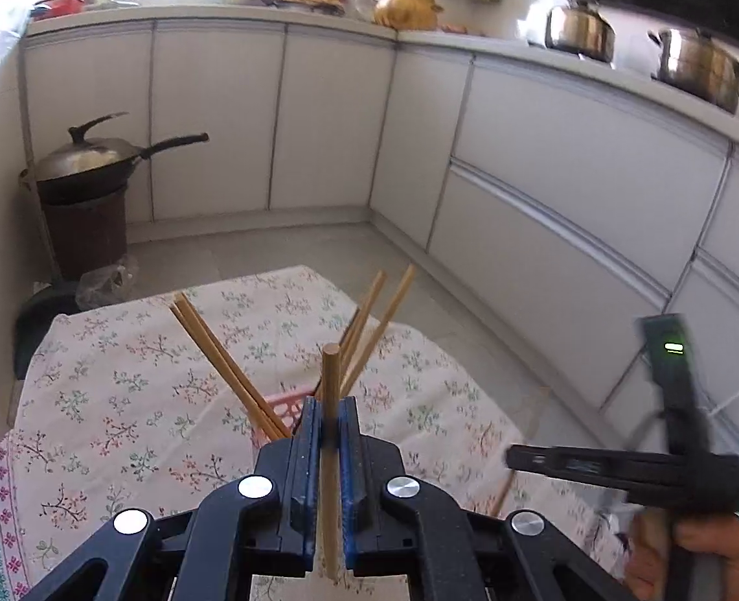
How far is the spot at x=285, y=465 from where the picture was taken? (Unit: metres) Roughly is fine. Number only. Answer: 0.09
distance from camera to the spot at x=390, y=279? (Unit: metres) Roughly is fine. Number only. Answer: 1.28
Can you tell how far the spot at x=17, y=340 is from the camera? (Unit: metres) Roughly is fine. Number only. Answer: 0.67
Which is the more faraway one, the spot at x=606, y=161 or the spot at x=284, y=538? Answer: spot at x=606, y=161
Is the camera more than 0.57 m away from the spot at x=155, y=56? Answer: Yes
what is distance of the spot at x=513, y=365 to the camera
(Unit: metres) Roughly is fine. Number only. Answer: 1.03
